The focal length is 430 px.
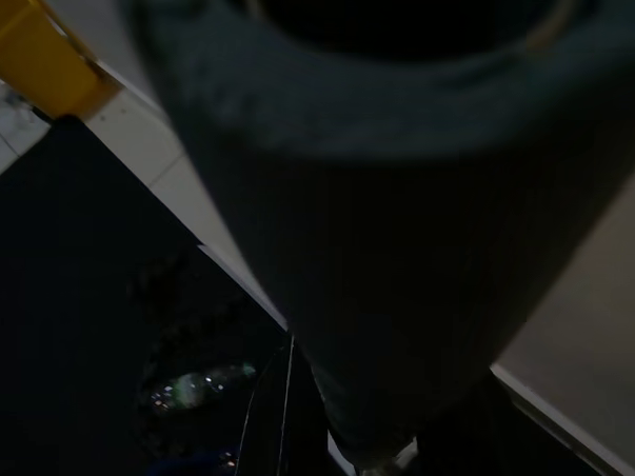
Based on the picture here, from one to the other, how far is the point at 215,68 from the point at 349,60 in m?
0.017

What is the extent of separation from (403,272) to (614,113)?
0.028 meters

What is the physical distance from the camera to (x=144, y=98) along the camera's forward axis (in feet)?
3.277

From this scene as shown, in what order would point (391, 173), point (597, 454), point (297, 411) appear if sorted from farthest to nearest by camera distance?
1. point (597, 454)
2. point (297, 411)
3. point (391, 173)

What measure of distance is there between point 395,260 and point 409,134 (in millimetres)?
14

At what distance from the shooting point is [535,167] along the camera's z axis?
45 mm

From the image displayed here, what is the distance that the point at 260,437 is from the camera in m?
0.066

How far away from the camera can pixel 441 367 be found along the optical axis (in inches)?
2.32

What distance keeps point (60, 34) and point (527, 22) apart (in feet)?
4.175

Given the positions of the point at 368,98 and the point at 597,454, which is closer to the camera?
the point at 368,98

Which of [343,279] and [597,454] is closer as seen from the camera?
[343,279]

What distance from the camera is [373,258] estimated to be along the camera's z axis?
1.95 inches

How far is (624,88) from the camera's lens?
0.045m

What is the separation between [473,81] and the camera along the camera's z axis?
4.7cm

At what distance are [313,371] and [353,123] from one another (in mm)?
40

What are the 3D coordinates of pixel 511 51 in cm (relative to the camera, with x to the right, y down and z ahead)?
(2.2, -2.1, 4.8)

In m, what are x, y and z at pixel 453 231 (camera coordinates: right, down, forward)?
(0.015, -0.001, 0.047)

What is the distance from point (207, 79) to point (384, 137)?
0.078ft

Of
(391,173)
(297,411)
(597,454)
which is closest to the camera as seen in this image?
(391,173)

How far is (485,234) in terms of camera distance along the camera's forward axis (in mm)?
47

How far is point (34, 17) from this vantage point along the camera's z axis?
3.224 feet

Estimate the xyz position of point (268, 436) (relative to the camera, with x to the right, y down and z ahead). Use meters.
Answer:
(-0.008, 0.030, 0.065)
